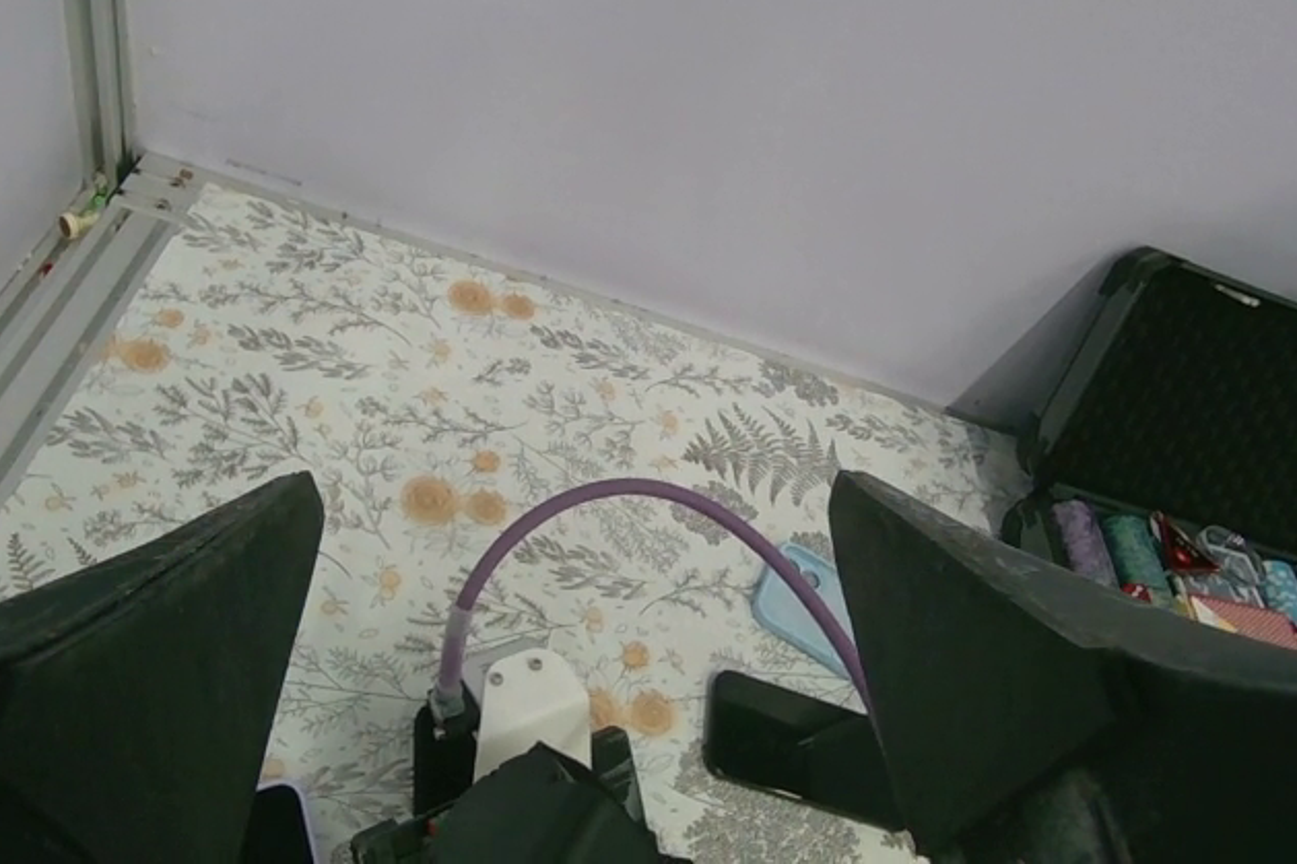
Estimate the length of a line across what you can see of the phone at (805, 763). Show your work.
True size: about 6.8 cm
Edges: (794, 799), (824, 702)
Size in pixels = sqrt((824 - 794)^2 + (799 - 702)^2) = 102 px
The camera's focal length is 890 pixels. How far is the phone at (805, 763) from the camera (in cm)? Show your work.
Distance from the camera = focal length * true size / size in pixels = 890 * 6.8 / 102 = 59.3 cm
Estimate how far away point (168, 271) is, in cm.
66.6
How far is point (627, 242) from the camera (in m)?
0.765
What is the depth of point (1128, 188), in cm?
68.0
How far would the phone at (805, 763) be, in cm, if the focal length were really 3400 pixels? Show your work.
Distance from the camera = focal length * true size / size in pixels = 3400 * 6.8 / 102 = 226.7 cm
